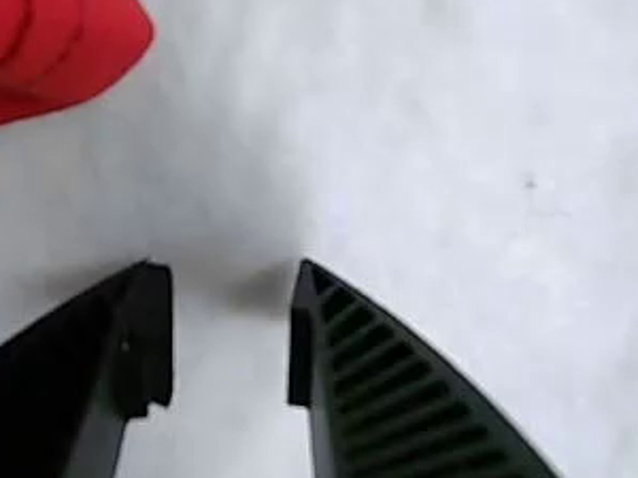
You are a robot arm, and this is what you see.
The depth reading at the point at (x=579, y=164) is 4.9 inches.
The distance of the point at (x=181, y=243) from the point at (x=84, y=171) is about 0.6 inches.
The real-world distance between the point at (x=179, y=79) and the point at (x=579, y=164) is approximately 2.0 inches.
